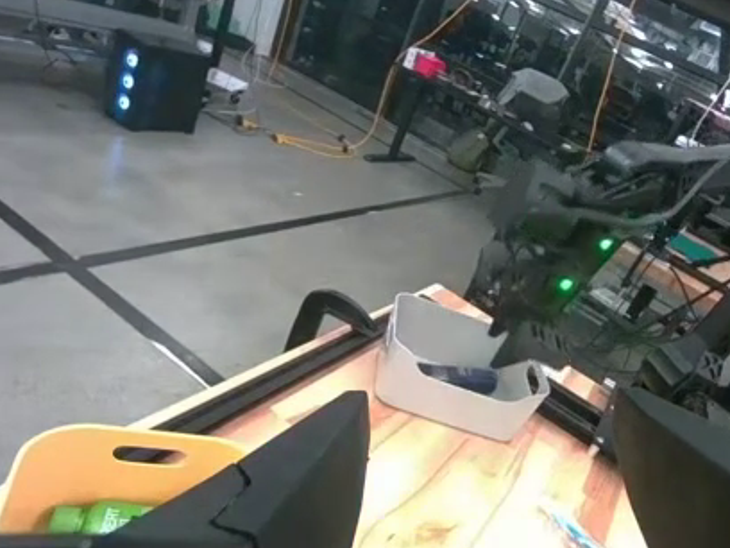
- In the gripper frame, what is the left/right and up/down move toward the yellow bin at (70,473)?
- left: 25.5 centimetres, down: 17.7 centimetres
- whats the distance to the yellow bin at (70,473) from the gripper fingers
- 37.8 centimetres
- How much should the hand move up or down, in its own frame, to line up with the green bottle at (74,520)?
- down: 20.8 centimetres
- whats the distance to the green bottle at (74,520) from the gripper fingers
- 39.0 centimetres
